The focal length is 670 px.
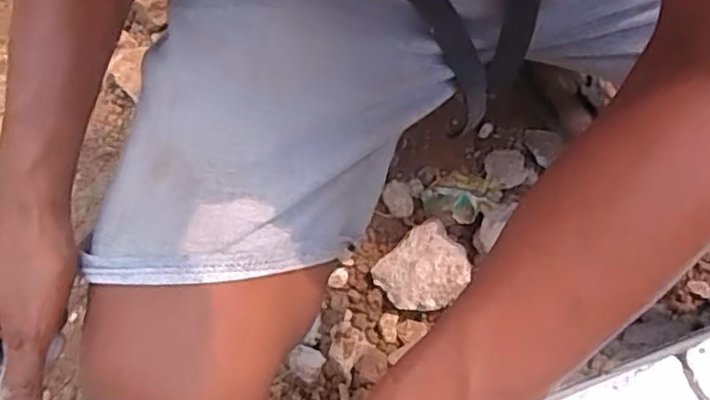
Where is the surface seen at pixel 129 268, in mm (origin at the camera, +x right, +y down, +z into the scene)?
(-128, 39, 382)

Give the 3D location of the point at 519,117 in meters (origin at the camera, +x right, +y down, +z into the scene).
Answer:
(0.187, -0.094, 0.767)

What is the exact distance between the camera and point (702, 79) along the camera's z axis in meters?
0.254

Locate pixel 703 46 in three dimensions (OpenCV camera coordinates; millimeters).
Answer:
(131, -58, 253)

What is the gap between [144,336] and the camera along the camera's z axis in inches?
14.43

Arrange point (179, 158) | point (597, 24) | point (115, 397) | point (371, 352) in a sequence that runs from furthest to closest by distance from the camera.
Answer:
point (371, 352) > point (597, 24) > point (179, 158) > point (115, 397)

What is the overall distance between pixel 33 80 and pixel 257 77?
5.14 inches

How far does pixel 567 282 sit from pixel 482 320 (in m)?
0.042

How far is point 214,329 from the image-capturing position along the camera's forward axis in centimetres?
37.2

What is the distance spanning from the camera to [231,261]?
1.270 feet

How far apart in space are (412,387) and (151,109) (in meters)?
0.239

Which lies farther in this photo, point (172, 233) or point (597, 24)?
point (597, 24)

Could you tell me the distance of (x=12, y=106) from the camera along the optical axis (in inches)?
15.32

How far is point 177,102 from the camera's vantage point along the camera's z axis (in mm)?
410

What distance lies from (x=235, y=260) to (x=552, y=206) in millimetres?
185

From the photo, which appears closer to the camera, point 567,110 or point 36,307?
point 36,307

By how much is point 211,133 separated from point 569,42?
291 mm

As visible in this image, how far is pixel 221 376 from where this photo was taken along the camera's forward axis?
1.215 feet

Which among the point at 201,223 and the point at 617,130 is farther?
the point at 201,223

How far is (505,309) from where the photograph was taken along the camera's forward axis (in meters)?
0.300

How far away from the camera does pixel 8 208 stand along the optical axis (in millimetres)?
392

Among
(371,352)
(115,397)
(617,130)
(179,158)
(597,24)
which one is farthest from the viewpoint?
(371,352)

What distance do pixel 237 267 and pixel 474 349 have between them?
150 millimetres
